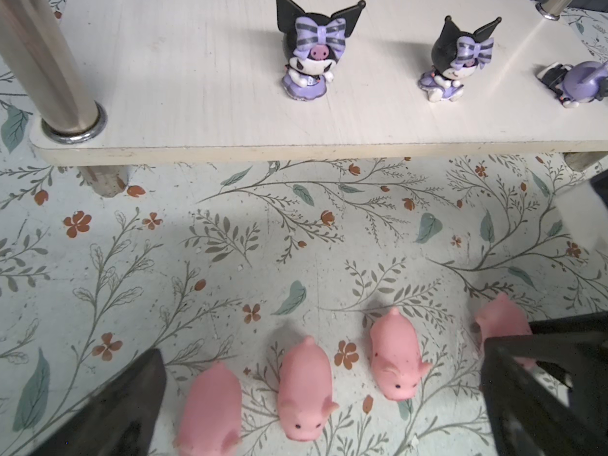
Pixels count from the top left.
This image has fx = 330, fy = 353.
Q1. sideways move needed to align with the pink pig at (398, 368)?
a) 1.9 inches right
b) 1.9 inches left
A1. a) 1.9 inches right

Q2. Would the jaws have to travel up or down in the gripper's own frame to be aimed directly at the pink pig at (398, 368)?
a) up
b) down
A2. b) down

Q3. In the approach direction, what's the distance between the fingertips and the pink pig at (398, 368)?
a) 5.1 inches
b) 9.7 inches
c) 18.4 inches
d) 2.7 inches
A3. d) 2.7 inches

